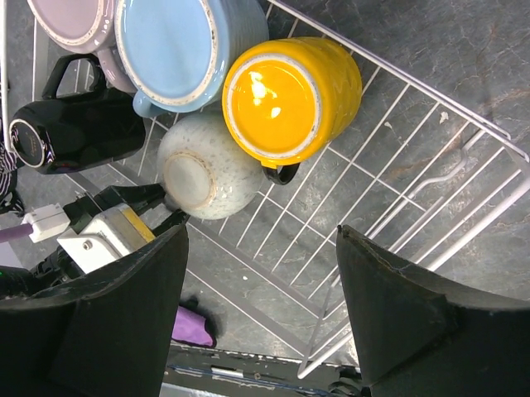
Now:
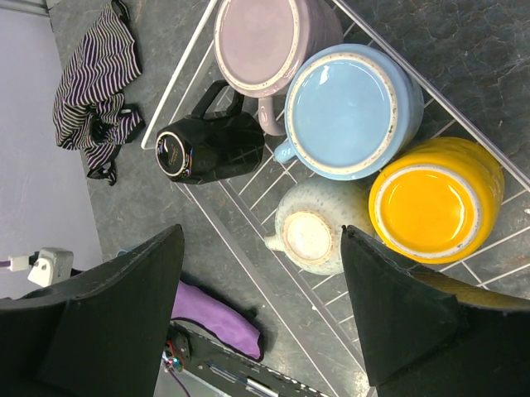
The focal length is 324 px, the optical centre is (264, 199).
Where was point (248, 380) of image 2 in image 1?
[212, 370]
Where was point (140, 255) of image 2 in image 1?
on the gripper
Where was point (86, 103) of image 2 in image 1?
out of view
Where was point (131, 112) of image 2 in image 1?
hidden
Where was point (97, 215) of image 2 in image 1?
[17, 255]
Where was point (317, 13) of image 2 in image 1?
out of view
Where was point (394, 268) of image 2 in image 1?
on the gripper
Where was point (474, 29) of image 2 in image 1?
out of view
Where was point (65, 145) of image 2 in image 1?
out of view
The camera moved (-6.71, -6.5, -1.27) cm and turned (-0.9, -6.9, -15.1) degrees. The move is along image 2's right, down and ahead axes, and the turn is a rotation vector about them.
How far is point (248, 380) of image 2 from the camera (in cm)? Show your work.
Same point in image 1: (212, 370)
Lens distortion: small
Corrected for the turn = (212, 370) rotated by (0.9, 6.9, 15.1) degrees = (211, 346)
Disparity in x = 211 - 248 = -37 px
Pixels from centre = 211 - 264 = -53 px
Depth = (focal length * move right - pixels from centre * move ahead) / disparity = (324 * (-6.71) - (-53) * (-1.27)) / (-37) = (-2174.04 - 67.31) / (-37) = -2241.35 / (-37) = 60.6 cm
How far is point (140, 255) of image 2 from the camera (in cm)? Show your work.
Same point in image 1: it moves with the camera, so can't triangulate
Depth by eye ≈ 10.4 cm
